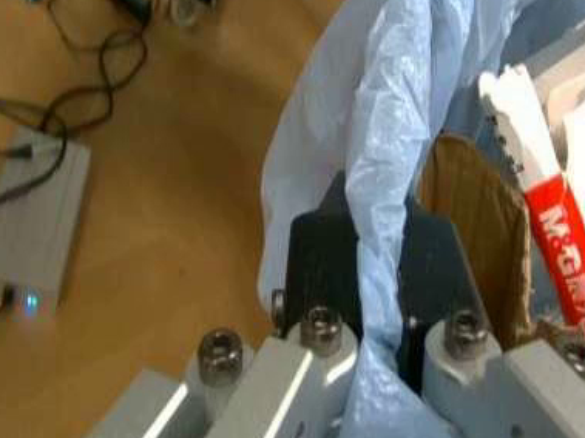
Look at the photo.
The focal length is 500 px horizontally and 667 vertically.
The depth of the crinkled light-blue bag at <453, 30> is 4.7 inches.
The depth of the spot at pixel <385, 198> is 3.9 inches.
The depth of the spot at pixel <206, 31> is 54.9 inches.
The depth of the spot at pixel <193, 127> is 47.4 inches.
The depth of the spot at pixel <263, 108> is 52.7 inches.
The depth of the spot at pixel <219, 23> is 56.5 inches.
